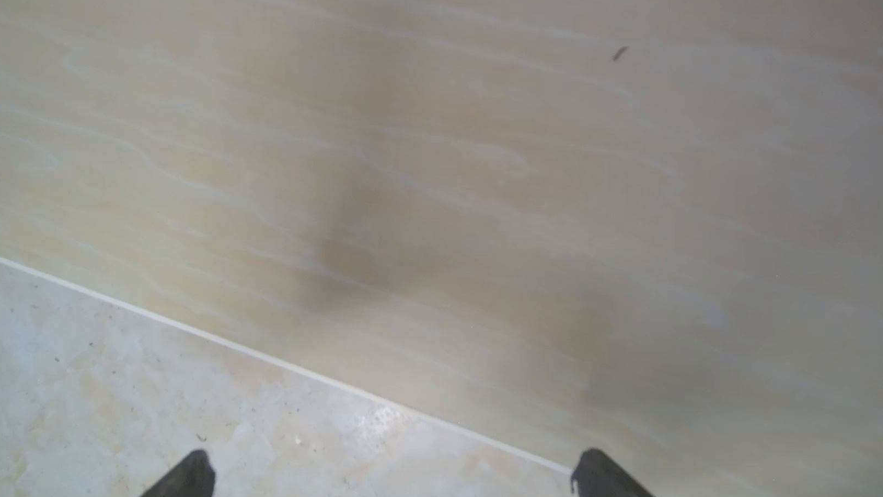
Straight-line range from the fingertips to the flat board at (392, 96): 0.092 metres.
